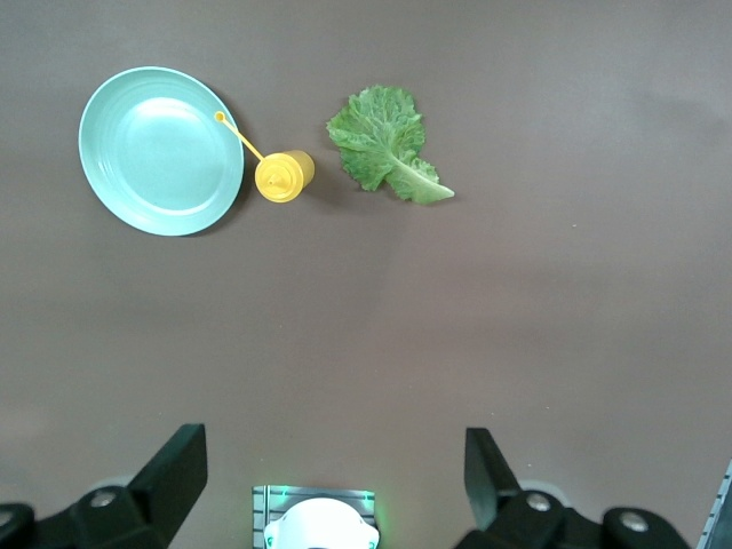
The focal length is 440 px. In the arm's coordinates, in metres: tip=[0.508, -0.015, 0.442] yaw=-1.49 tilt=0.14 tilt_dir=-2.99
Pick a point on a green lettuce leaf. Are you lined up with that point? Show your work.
Green lettuce leaf: pixel (378, 132)
Going straight down, the gripper lands at: (353, 235)
Offset right in the image ≈ 0.034 m
Offset up in the image ≈ 0.131 m
Image right, in the arm's axes = (cos(yaw), sin(yaw)) = (cos(-1.49), sin(-1.49)) = (0.081, -0.997)
Image up, in the arm's axes = (-sin(yaw), cos(yaw)) = (0.997, 0.081)
Move = offset right × image right + offset up × image up = 0.034 × (0.081, -0.997) + 0.131 × (0.997, 0.081) = (0.133, -0.023) m
New position = tip + move = (0.508, -0.015) + (0.133, -0.023) = (0.641, -0.038) m
Distance to move = √(0.133² + (-0.023)²) = 0.135 m
Lined up (within 0.02 m)? 0.135 ≥ 0.02, so no
